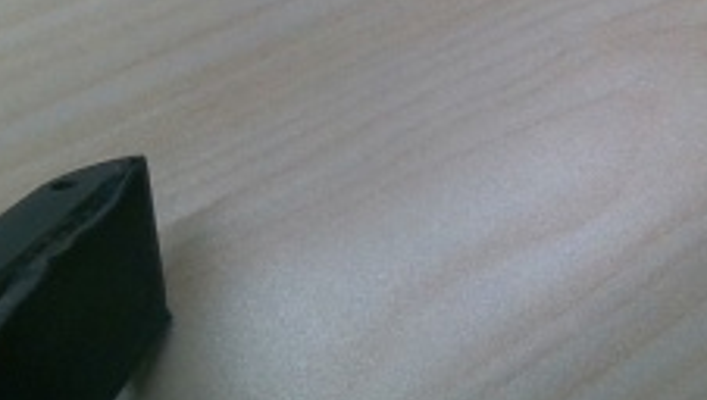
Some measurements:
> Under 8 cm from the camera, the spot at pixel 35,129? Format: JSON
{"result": false}
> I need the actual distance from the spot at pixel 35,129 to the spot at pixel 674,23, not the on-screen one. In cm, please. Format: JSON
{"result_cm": 10.9}
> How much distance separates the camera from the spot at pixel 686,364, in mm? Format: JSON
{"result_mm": 92}
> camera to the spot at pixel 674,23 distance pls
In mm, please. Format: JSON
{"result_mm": 112}
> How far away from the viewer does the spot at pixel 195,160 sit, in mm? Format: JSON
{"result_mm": 110}
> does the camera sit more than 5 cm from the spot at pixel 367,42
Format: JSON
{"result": true}
